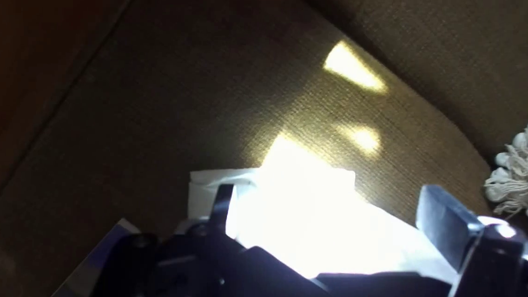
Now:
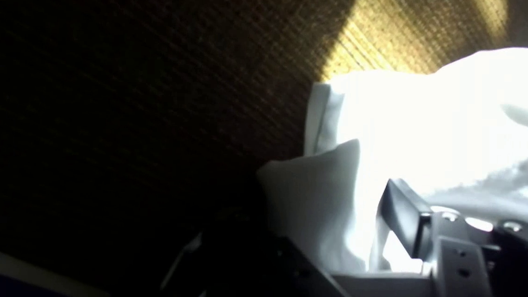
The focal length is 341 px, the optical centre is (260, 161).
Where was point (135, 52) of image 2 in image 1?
[173, 164]
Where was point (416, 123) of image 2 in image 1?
[298, 197]
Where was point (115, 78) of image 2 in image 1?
[166, 172]
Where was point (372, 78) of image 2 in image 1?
[274, 175]
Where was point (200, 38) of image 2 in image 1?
[196, 159]
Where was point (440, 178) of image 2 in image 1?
[308, 226]
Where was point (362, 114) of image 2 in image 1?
[267, 191]
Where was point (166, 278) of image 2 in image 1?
on the gripper
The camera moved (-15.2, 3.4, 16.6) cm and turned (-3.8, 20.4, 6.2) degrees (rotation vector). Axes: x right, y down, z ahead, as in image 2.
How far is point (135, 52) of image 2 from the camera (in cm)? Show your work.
In image 1: (173, 164)
Lens distortion: small
With the camera's turn undone = (173, 164) rotated by (3.8, -20.4, -6.2) degrees = (24, 158)
Parallax in x = 24 − 135 = -111 px
Pixels from centre = 24 − 260 = -236 px
Depth = (focal length × move right − pixels from centre × move ahead) ÷ parallax = (341 × (-15.2) − (-236) × 16.6) ÷ (-111) = (-5183.2 − (-3917.6)) ÷ (-111) = -1265.6 ÷ (-111) = 11.4 cm
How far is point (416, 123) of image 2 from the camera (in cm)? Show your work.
In image 1: (298, 197)
Lens distortion: small
With the camera's turn undone = (298, 197) rotated by (3.8, -20.4, -6.2) degrees = (178, 177)
Parallax in x = 178 − 416 = -238 px
Pixels from centre = 178 − 260 = -82 px
Depth = (focal length × move right − pixels from centre × move ahead) ÷ parallax = (341 × (-15.2) − (-82) × 16.6) ÷ (-238) = (-5183.2 − (-1361.2)) ÷ (-238) = -3822 ÷ (-238) = 16.1 cm
